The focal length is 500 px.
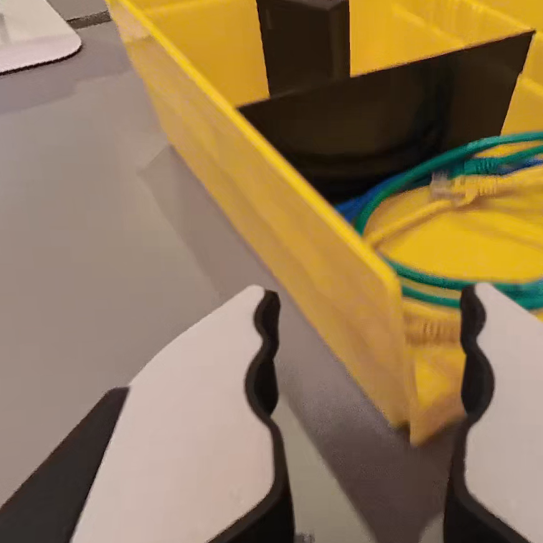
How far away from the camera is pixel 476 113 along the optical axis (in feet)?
0.986

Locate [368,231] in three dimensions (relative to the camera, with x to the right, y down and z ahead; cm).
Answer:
(6.1, -2.1, 29.0)

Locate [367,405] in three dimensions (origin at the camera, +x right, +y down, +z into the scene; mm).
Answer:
(45, 61, 214)

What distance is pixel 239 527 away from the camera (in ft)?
0.215

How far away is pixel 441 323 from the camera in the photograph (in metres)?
0.195

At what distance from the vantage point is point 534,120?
0.963ft

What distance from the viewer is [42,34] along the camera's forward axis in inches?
20.30

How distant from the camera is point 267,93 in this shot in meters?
0.383

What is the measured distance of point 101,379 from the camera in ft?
0.803

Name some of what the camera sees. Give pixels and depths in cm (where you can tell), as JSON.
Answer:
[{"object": "yellow bin", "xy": [263, 196]}, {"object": "black divider", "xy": [391, 106], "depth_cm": 27.6}, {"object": "black switch", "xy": [302, 32], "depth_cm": 32.2}]

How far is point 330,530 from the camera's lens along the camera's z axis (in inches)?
7.02
